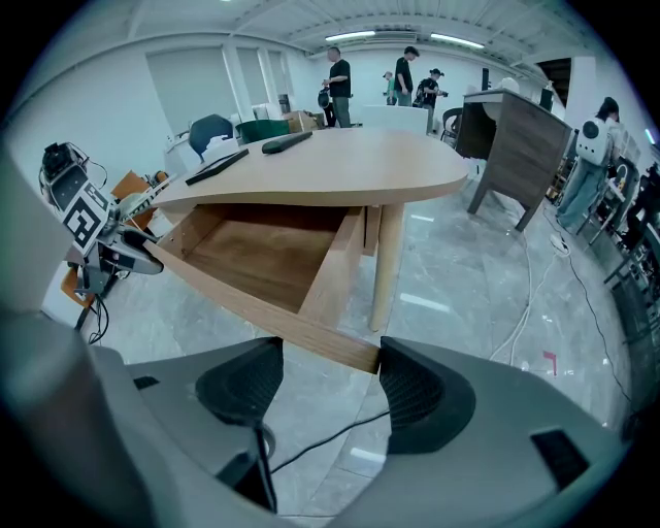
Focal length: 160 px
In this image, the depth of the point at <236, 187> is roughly 0.17 metres.
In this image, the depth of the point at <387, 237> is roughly 0.22 metres.
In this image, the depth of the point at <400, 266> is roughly 0.59 metres.
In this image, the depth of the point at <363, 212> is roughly 0.18 metres.
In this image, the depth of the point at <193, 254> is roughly 0.21 metres.
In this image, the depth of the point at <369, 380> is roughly 0.37 metres.
